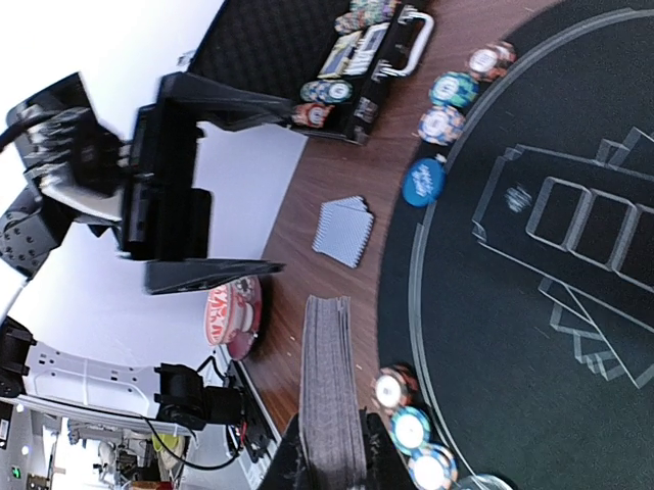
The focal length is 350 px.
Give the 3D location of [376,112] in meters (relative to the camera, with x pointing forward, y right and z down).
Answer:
(0.421, 0.057, -0.166)

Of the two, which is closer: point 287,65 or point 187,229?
point 187,229

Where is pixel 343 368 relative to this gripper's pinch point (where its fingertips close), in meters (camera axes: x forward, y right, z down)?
(0.001, 0.002, -0.019)

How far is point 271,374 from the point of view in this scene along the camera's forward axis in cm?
47.1

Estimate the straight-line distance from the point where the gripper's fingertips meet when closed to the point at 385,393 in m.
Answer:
0.201

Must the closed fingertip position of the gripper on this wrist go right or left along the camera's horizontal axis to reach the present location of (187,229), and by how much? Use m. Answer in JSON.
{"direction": "left", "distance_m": 0.102}

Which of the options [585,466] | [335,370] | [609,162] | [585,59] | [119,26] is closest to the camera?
[335,370]

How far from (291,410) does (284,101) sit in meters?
0.367

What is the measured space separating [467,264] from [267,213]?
477 millimetres

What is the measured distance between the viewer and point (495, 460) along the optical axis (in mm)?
188

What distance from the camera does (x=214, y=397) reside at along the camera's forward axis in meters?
0.464

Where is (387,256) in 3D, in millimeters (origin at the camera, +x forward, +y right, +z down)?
(341, 55, 14)

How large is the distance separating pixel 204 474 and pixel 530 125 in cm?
79.2

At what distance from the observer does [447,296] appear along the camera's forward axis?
269 millimetres

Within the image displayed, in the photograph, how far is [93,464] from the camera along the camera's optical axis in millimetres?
2595

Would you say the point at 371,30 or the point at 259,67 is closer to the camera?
the point at 371,30

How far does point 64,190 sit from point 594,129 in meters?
0.319

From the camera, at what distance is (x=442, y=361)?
253 mm

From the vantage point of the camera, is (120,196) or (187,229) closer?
(120,196)

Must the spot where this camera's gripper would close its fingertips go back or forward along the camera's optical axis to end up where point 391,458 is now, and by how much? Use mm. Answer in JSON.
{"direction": "back", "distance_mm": 27}

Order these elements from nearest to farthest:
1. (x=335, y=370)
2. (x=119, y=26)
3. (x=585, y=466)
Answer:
(x=335, y=370)
(x=585, y=466)
(x=119, y=26)

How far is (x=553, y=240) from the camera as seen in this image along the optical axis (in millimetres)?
205

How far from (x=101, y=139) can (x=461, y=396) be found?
0.925 ft

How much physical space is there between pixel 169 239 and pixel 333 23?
0.536 metres

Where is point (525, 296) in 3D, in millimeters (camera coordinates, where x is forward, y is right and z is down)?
(212, 133, 37)

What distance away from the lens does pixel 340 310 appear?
0.379ft

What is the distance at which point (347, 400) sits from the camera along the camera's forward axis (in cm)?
8.2
